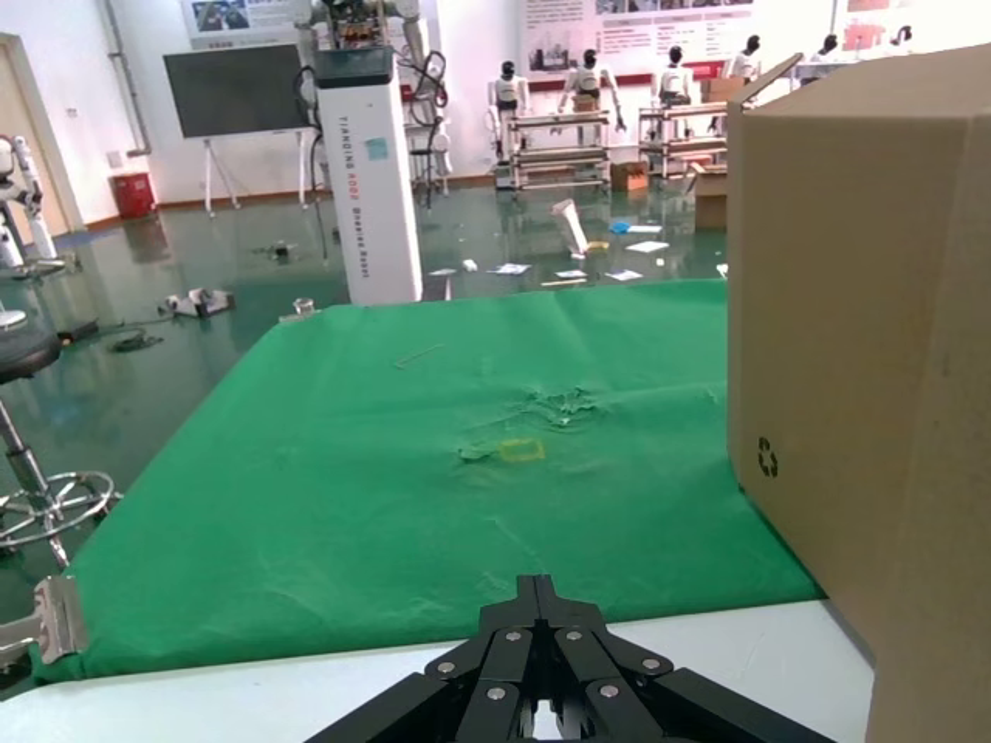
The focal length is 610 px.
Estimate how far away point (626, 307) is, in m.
0.812
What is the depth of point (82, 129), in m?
5.302
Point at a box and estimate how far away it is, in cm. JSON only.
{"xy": [861, 186], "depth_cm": 25.3}
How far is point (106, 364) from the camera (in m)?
2.845
